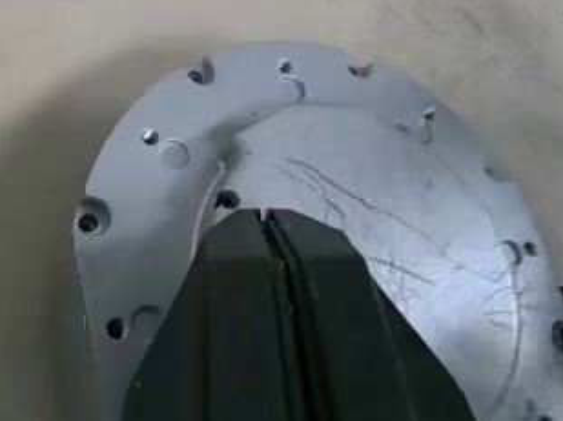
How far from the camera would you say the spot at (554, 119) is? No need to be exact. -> 20 centimetres
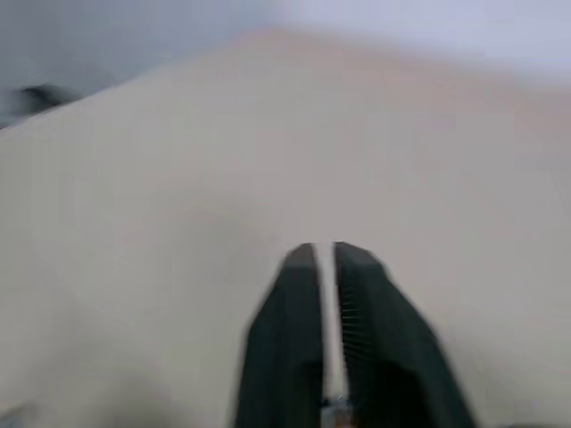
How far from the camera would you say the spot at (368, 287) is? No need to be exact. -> 7 centimetres
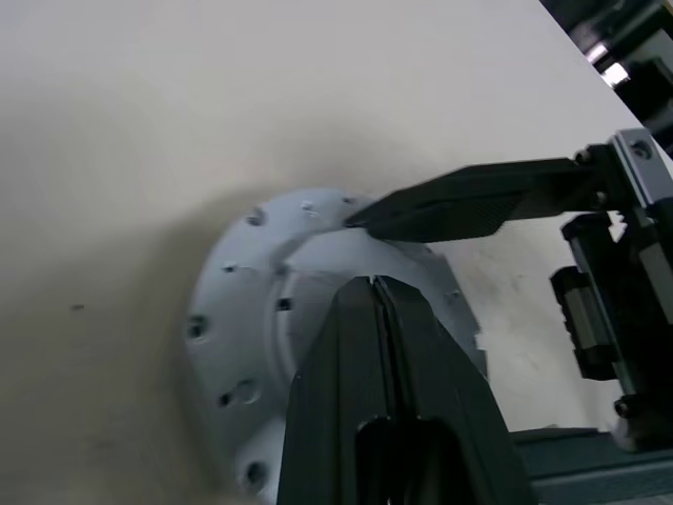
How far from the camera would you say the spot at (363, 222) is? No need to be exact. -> 12 centimetres
